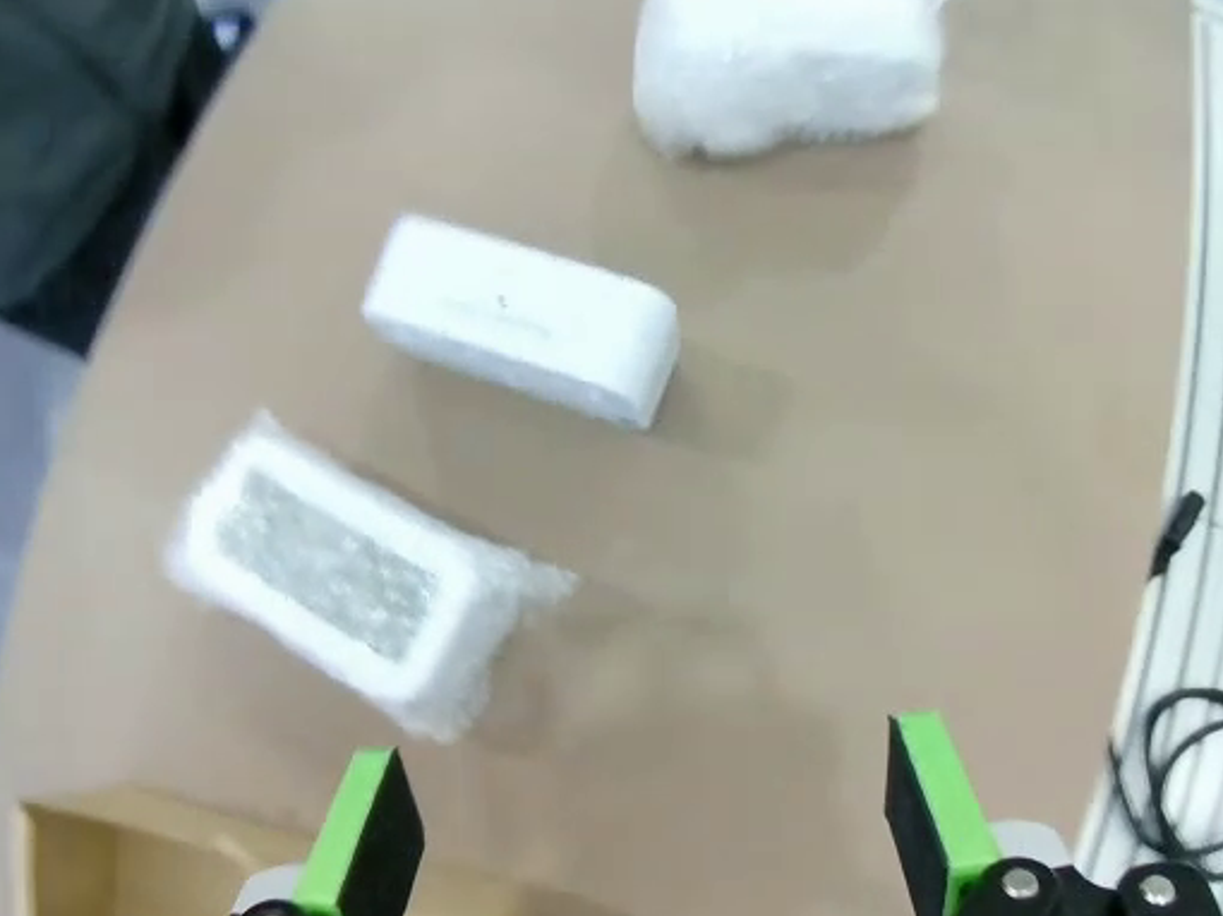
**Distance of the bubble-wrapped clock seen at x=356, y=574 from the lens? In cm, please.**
Roughly 35.8 cm.

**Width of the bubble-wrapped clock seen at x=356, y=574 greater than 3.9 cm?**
yes

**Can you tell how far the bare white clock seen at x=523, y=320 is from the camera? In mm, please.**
Around 353 mm.

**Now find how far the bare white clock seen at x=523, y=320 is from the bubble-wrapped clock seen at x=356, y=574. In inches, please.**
That's roughly 5.1 in.

